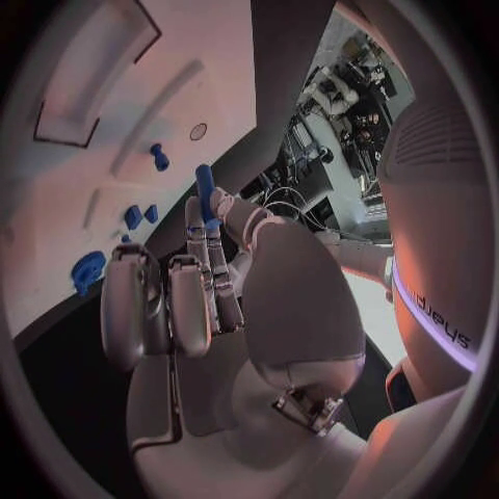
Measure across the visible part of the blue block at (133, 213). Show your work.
Physical span ≈ 2.4 cm
Edges: (133, 205), (133, 229)
Apparent span = 229 - 205 = 24 px
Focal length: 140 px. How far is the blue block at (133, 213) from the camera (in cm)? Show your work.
Depth = focal length · physical span / apparent span = 140 · 2.4 / 24 = 14.0 cm
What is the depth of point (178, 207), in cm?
27.9
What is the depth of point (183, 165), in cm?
16.8
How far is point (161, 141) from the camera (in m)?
0.10
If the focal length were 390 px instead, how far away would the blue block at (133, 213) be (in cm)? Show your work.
Depth = focal length · physical span / apparent span = 390 · 2.4 / 24 = 39.0 cm
